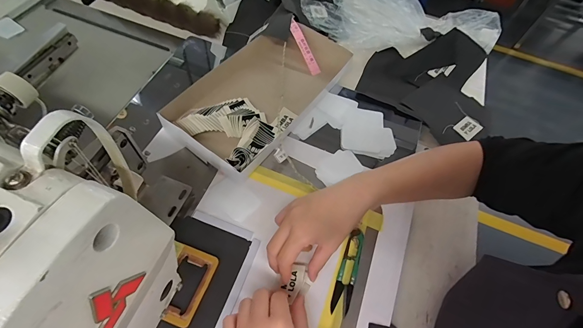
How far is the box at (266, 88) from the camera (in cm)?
49.7
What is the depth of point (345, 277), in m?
0.368
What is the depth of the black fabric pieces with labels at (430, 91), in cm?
56.6
